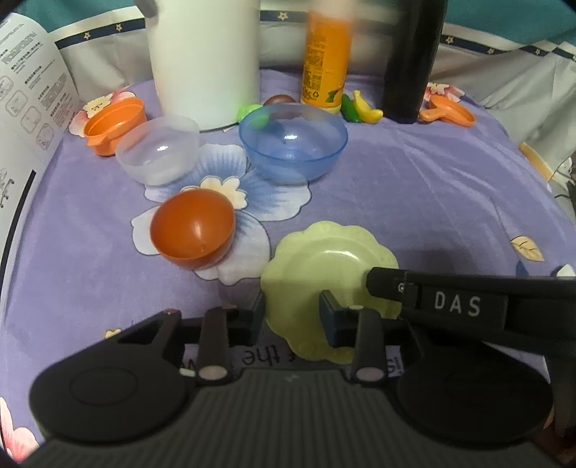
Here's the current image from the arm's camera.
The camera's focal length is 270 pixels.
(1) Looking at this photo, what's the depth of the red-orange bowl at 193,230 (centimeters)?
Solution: 20.6 cm.
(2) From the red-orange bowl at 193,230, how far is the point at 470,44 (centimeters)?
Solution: 51.1 cm.
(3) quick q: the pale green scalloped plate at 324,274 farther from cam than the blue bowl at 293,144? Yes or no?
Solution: No.
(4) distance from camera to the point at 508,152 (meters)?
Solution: 0.345 m.
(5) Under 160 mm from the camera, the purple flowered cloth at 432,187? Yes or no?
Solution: No.
